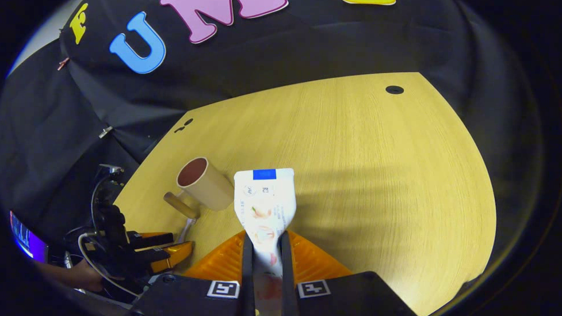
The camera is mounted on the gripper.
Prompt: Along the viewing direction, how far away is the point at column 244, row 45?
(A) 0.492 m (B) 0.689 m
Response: A

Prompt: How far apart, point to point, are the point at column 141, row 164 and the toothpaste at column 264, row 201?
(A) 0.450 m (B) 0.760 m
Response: B

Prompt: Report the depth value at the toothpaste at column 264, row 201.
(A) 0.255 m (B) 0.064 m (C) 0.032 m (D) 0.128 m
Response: D

